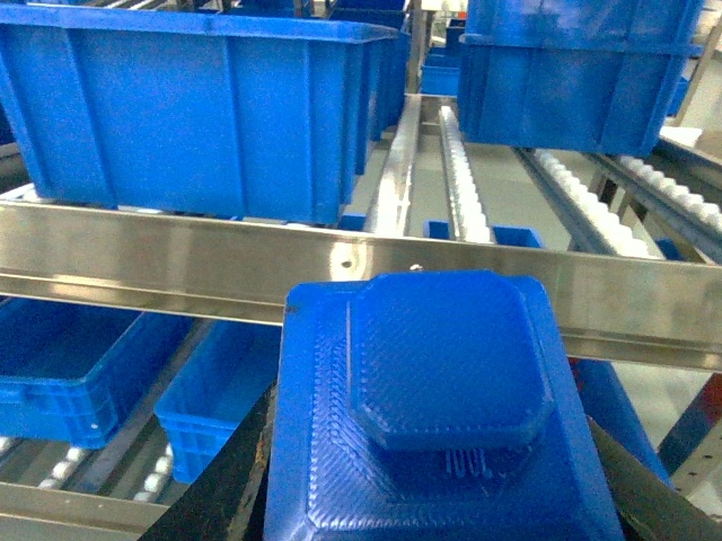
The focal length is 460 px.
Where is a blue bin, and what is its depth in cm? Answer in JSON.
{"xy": [575, 76], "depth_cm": 72.8}
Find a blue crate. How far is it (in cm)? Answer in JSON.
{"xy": [56, 397], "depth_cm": 75.7}
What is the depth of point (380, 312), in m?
0.069
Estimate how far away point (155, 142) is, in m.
0.397
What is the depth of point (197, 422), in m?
0.691
